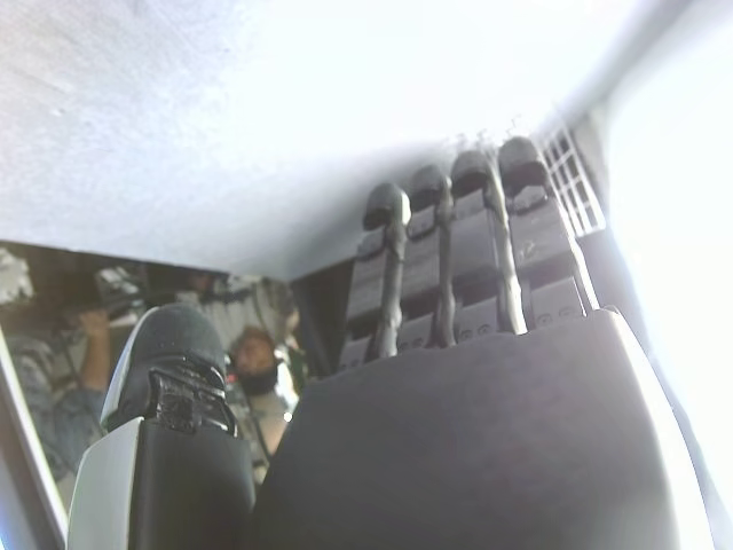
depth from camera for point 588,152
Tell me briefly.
From the viewpoint of this photo, point 588,152 is 21.2 in away.

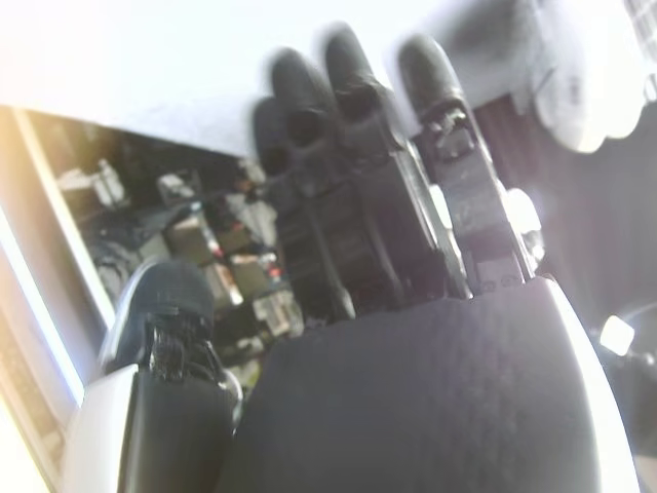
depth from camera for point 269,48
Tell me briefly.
From the viewpoint of this photo, point 269,48 is 9.7 in away.

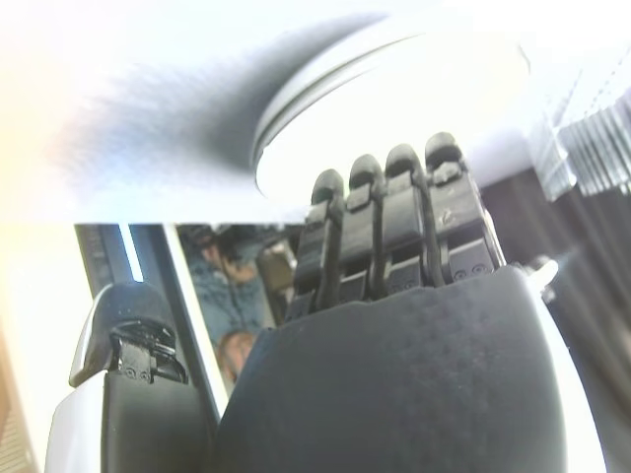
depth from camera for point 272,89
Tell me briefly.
From the viewpoint of this photo, point 272,89 is 6.5 in away.

